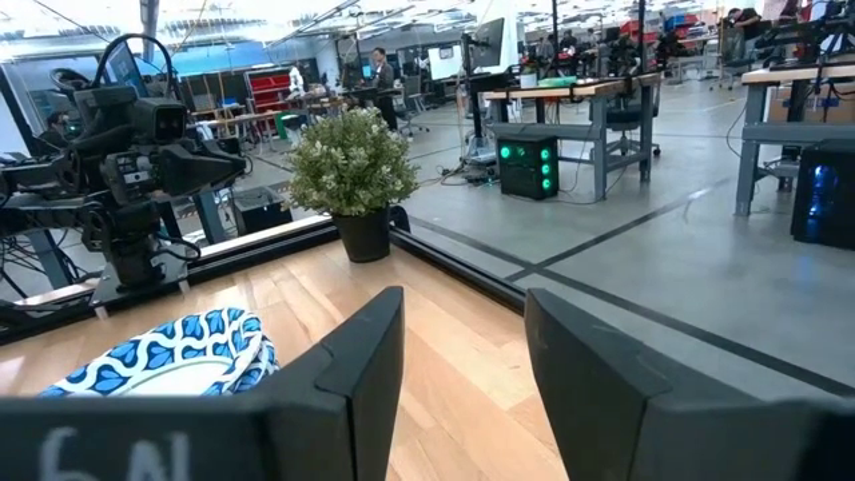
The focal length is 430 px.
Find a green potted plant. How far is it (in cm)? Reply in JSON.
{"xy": [354, 173], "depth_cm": 56.8}
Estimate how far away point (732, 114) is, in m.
4.666
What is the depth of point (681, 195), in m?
3.282
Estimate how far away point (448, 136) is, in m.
5.499
